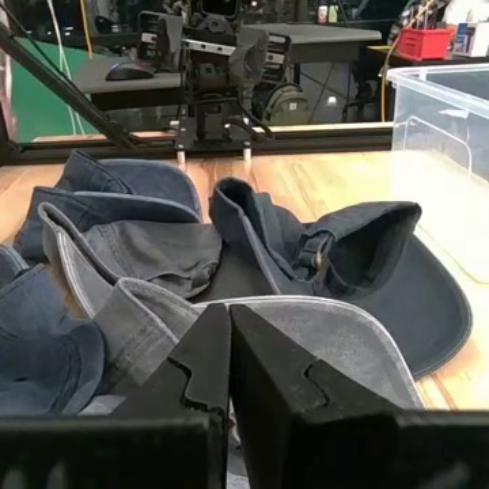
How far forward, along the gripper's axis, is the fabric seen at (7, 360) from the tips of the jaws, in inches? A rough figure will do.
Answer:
6
